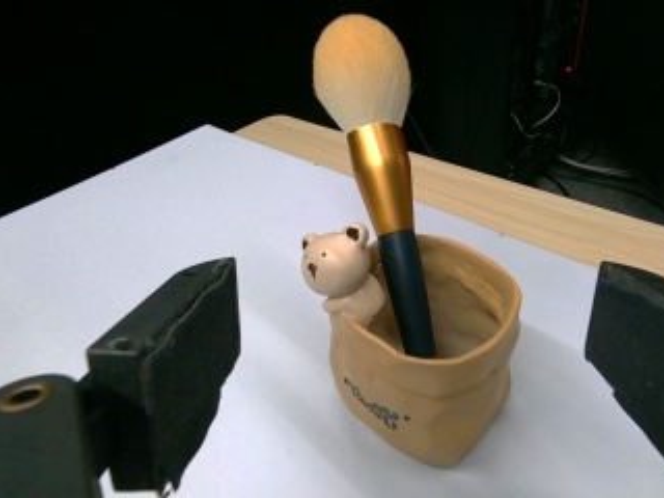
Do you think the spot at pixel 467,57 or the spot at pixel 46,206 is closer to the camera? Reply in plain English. The closer one is the spot at pixel 46,206.
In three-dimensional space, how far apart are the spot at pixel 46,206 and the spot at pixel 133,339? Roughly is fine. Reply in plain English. Somewhere around 475 mm.
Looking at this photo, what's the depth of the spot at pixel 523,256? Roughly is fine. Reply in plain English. Approximately 293 mm.
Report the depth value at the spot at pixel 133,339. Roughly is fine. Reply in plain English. 66 mm, roughly.
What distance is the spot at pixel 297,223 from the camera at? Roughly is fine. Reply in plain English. It's roughly 370 mm from the lens.
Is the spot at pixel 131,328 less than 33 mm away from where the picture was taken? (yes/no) No
